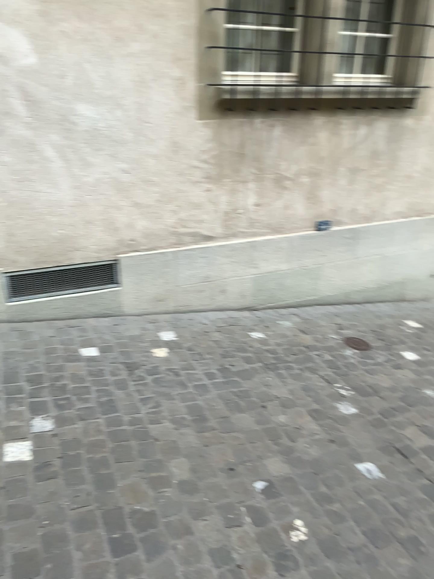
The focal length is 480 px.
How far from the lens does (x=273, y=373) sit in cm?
284

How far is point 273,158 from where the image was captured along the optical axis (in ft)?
10.5

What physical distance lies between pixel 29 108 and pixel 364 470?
2.46 meters

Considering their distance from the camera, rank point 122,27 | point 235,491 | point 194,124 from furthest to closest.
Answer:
1. point 194,124
2. point 122,27
3. point 235,491

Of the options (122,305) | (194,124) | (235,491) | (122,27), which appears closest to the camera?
(235,491)

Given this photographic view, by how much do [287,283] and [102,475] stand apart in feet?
6.89

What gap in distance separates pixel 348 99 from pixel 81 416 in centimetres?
253

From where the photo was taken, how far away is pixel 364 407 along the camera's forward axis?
8.72 ft

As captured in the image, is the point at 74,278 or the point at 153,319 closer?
the point at 74,278

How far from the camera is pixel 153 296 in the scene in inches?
128

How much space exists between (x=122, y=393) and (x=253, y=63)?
2.25m

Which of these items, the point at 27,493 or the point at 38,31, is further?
the point at 38,31

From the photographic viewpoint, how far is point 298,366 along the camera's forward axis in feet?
9.69

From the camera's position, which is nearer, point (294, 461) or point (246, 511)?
point (246, 511)

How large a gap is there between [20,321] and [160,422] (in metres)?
1.22

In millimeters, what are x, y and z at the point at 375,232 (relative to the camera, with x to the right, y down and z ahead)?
(1232, -389, 3705)

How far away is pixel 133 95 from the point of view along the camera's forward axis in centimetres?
269

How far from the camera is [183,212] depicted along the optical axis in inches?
122

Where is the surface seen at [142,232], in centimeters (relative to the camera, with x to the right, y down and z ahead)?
(-47, -32, 305)

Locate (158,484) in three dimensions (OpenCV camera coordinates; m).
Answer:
(-0.23, 0.81, 1.94)

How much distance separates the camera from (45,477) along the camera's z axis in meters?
1.88

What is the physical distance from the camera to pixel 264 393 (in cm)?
263

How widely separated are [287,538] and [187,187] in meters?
2.05
